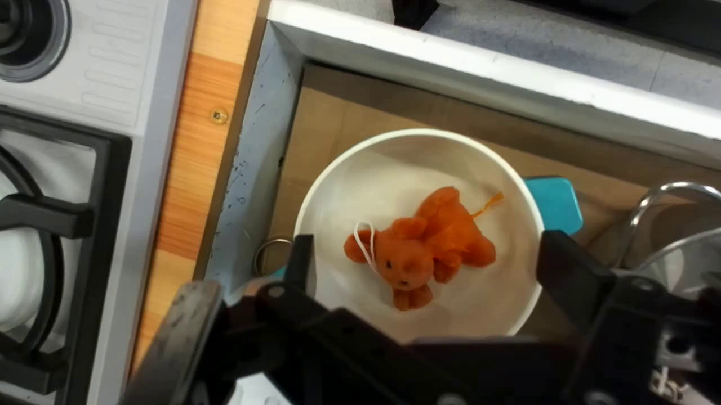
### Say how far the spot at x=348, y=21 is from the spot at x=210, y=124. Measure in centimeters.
8.0

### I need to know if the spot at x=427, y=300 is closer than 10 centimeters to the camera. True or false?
false

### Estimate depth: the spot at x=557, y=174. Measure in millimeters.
251

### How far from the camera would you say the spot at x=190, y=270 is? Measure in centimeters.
19.4

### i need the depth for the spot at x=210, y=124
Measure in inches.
7.3

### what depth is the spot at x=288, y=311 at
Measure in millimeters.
101

